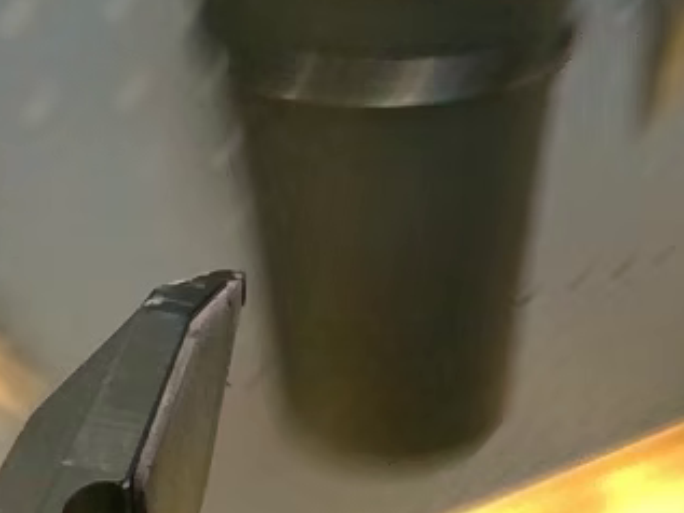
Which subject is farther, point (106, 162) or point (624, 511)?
point (624, 511)

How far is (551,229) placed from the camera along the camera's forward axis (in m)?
0.324

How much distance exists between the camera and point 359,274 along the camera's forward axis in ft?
0.574

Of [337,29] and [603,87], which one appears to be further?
[603,87]

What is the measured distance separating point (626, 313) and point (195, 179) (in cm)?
20.9

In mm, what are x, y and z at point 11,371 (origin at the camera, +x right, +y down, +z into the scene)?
(-95, 34, 256)

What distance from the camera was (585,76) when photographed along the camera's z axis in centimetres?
29.1

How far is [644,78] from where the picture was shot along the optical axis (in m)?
0.301

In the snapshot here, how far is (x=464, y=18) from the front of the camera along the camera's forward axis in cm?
14.4

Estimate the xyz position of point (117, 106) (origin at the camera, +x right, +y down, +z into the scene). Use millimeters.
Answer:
(-60, -40, 237)

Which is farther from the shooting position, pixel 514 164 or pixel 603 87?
pixel 603 87

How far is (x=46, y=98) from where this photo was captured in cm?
22.9

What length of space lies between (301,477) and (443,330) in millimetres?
183

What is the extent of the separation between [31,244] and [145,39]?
6.7cm

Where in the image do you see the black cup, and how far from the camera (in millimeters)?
[391,192], 160 millimeters

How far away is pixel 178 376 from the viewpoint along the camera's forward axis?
0.092 m

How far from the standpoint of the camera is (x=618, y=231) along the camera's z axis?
13.30 inches

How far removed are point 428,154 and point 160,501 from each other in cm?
8.8
